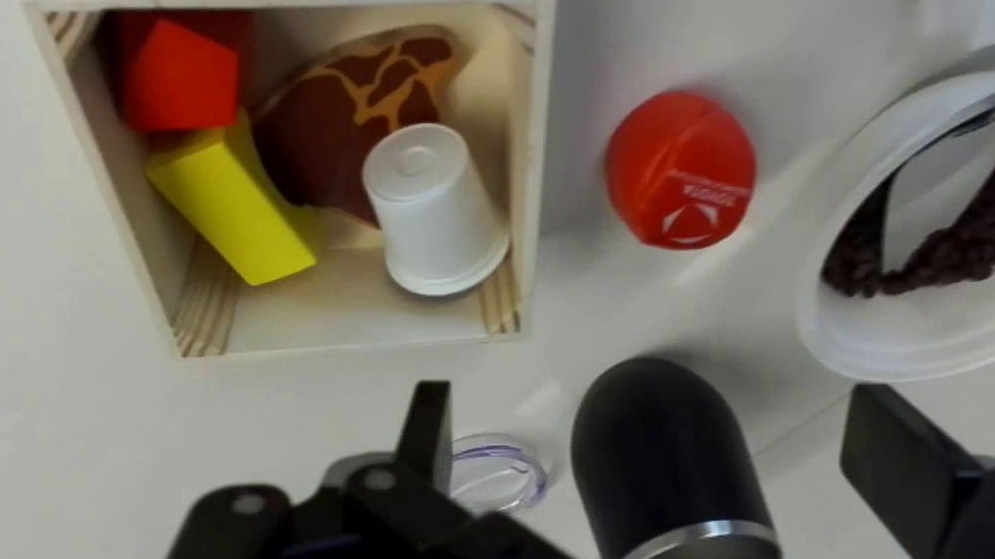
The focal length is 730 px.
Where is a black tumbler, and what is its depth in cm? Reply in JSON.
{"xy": [664, 473], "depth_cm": 33.1}
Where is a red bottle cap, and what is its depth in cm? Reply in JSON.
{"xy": [682, 153], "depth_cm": 25.5}
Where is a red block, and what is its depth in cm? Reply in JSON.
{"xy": [184, 45], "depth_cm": 20.7}
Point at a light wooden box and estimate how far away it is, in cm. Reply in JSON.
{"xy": [322, 3], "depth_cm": 18.6}
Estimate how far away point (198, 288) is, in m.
0.273
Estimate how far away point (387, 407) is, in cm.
38.6
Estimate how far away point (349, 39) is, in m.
0.248
